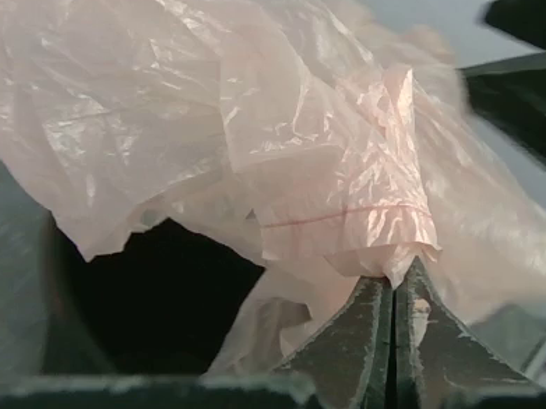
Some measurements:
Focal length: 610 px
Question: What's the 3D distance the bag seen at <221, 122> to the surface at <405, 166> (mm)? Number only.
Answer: 52

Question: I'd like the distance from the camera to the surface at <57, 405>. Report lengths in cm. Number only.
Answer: 3.6

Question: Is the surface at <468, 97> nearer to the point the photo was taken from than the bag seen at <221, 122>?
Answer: No.

